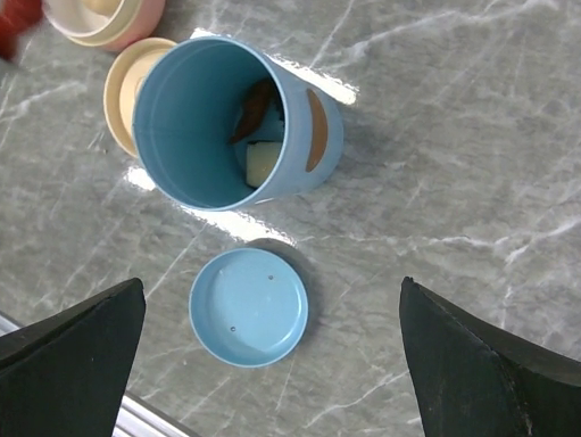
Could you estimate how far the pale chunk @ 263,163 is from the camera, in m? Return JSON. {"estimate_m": 0.397}
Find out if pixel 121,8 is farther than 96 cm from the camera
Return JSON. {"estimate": false}
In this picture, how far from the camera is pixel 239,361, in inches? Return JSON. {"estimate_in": 16.5}
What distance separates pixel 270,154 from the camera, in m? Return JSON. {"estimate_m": 0.395}
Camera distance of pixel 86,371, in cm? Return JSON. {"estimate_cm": 10.6}
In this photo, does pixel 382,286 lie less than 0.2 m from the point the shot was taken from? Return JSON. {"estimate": false}
